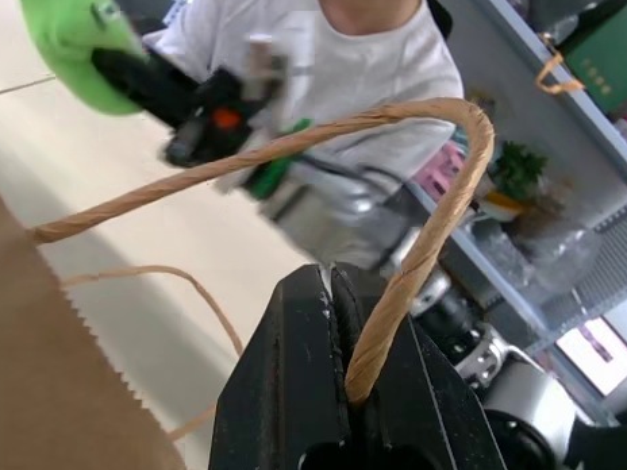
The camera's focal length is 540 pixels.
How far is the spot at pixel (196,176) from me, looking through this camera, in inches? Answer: Looks like 4.0 inches.
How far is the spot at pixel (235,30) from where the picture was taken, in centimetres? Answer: Roughly 84.9 centimetres from the viewpoint.
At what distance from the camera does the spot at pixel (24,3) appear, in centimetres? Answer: Estimated at 28.6 centimetres.
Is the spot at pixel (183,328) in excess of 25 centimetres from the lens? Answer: yes
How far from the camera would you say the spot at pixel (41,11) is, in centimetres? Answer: Depth: 28.2 centimetres.
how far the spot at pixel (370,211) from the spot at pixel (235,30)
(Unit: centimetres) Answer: It comes to 62.1 centimetres.
